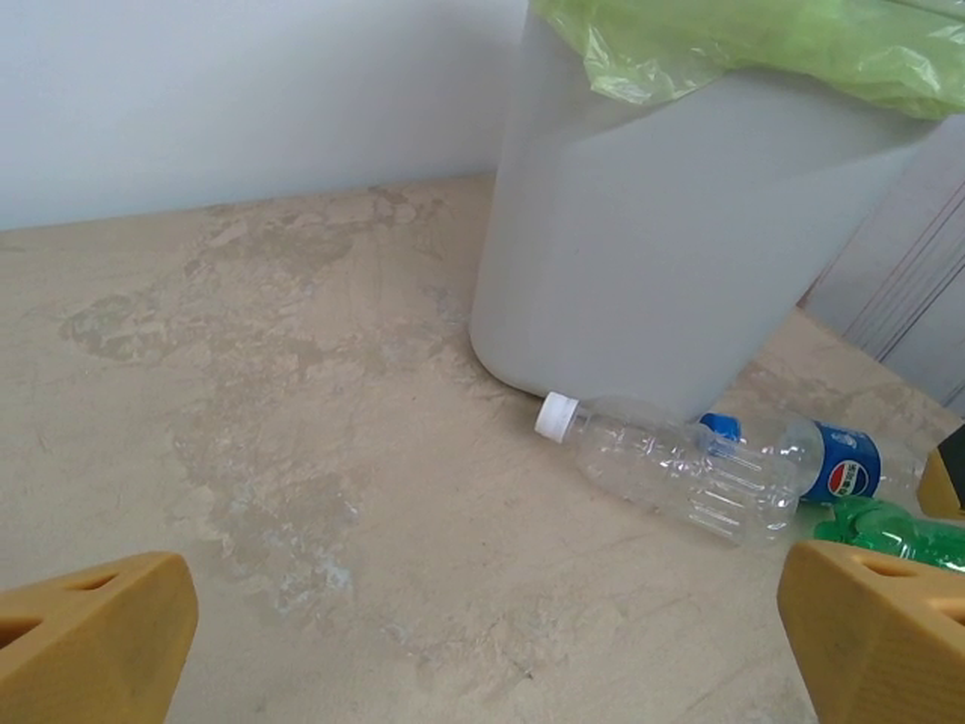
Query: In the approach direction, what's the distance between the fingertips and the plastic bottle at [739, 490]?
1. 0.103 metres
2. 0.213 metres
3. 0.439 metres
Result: 2
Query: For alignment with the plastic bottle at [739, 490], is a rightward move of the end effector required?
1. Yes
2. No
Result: 1
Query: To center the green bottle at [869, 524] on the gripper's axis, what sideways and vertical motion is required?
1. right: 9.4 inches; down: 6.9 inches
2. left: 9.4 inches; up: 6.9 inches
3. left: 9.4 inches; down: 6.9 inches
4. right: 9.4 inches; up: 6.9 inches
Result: 1
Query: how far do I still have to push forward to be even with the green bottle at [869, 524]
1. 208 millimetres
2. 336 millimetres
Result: 1
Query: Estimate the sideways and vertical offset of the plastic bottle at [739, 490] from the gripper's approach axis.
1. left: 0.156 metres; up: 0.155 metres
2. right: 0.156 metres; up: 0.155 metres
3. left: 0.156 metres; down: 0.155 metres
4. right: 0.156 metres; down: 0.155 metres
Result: 4
